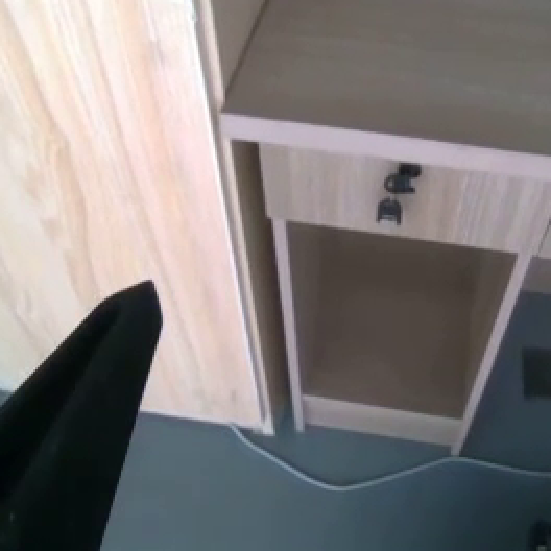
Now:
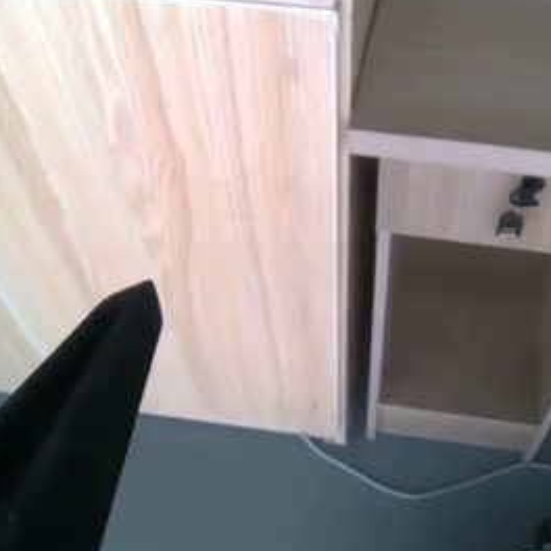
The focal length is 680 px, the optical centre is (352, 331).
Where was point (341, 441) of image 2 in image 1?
[269, 432]
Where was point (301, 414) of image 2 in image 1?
[223, 404]
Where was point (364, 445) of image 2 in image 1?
[293, 437]
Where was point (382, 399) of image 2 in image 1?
[306, 391]
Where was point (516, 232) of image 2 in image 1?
[397, 220]
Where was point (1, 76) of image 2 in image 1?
out of view
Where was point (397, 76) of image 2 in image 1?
[279, 62]
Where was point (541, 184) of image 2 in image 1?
[418, 171]
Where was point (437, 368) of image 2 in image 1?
[362, 360]
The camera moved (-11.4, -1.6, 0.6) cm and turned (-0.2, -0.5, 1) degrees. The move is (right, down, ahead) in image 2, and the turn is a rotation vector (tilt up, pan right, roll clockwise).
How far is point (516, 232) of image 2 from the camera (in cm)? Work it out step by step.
Same point in image 1: (397, 220)
Lens distortion: small
Corrected for the turn = (397, 220) rotated by (0.2, 0.5, -1) degrees = (401, 217)
Parallax in x = 401 - 516 = -115 px
Pixels from centre = 401 - 352 = 49 px
Depth = (focal length * move right - pixels from centre * move ahead) / parallax = (680 * (-11.4) - 49 * 0.6) / (-115) = (-7752 - 29.4) / (-115) = -7781.4 / (-115) = 67.7 cm
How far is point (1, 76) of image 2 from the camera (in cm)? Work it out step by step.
Same point in image 1: out of view, so can't triangulate
Estimated depth ≈ 60.7 cm
